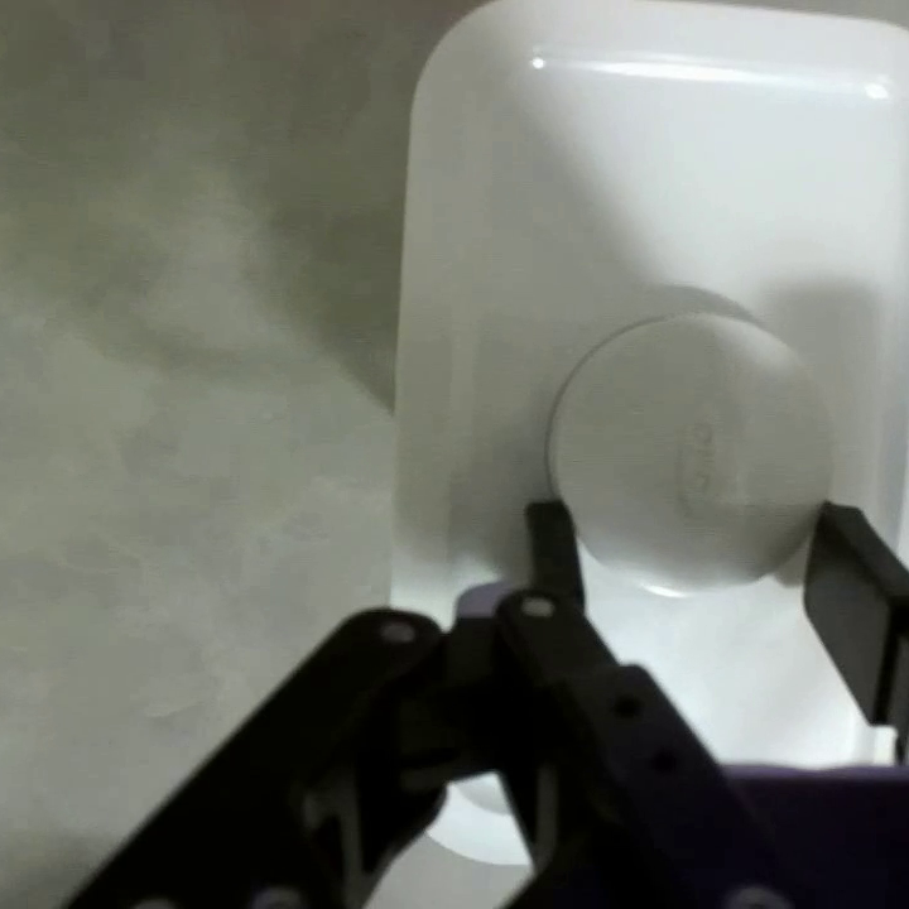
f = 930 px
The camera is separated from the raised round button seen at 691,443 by 16.4 cm.
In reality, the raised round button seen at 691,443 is 5.1 cm wide.
